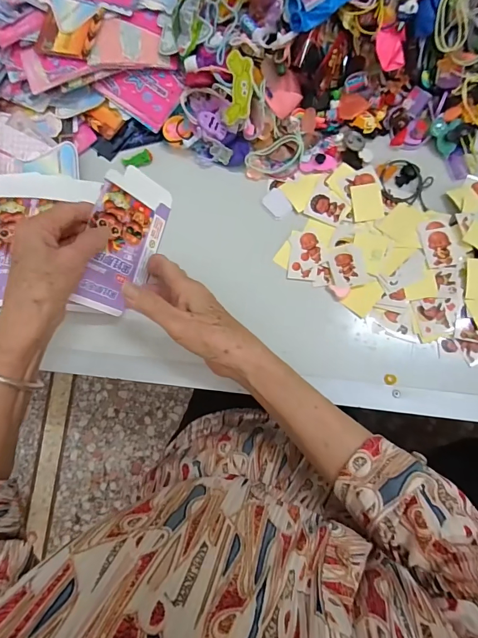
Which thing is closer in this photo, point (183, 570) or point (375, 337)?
point (183, 570)

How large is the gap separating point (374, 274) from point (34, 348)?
319mm

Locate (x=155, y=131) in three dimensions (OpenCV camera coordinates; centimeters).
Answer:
(-9.5, -21.2, 43.9)

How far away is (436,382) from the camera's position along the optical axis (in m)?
0.378

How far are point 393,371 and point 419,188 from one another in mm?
191

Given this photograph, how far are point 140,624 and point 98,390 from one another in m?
0.948

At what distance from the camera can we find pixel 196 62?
1.346 ft

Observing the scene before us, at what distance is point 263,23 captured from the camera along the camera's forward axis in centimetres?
38.8

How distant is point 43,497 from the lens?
1.015 metres

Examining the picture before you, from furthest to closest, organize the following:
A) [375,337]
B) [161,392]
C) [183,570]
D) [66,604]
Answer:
[161,392] → [375,337] → [183,570] → [66,604]

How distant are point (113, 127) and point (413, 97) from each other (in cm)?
33.3

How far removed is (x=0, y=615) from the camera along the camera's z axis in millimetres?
165

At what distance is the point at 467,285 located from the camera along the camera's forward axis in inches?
14.83

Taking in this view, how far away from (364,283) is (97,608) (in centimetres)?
33.3

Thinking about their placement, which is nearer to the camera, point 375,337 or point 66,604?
point 66,604

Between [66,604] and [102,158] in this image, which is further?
[102,158]

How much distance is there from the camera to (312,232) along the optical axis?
41.2 cm

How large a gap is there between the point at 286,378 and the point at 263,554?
0.124 meters

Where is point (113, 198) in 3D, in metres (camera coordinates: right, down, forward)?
(-0.121, -0.117, 0.376)

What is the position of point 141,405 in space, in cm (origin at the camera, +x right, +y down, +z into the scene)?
(-26.3, 23.3, 104.0)

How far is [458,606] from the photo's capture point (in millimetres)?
240

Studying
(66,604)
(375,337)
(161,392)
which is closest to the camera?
(66,604)

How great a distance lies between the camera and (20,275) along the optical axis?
0.293 metres
